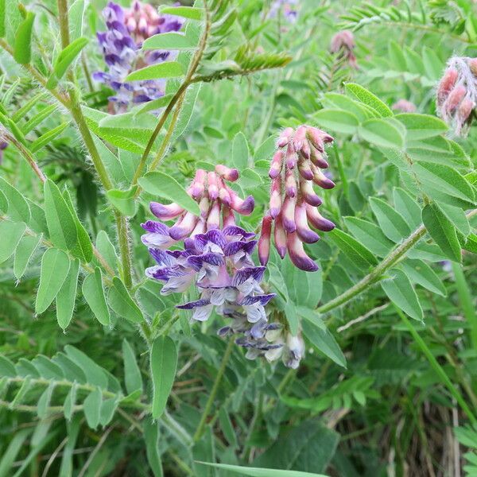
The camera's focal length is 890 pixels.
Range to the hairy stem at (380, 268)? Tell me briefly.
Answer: 268 mm from the camera.
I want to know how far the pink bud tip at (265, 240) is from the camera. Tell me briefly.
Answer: Maybe 244 mm.
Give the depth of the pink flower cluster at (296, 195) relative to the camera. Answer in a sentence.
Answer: The camera is 239 mm from the pink flower cluster at (296, 195).
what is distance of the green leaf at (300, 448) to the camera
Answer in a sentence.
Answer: I'd say 347 mm.
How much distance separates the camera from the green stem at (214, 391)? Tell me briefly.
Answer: Looks like 320 mm.
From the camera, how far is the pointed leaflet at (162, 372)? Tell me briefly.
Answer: Around 260 mm.
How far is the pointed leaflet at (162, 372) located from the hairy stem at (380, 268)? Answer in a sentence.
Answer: The distance is about 72 mm.
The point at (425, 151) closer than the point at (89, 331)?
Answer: Yes.
